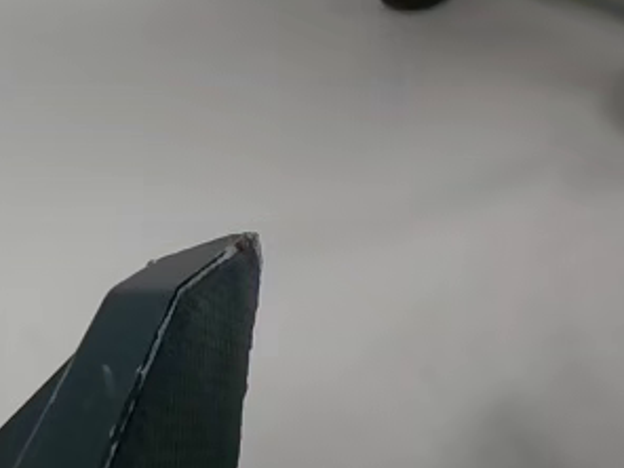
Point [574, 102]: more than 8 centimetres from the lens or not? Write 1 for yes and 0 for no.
1
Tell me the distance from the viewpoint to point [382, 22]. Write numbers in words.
twenty-three centimetres
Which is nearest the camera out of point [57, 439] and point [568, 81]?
point [57, 439]
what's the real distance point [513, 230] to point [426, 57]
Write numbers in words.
seven centimetres
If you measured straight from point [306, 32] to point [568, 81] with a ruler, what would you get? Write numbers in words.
eight centimetres
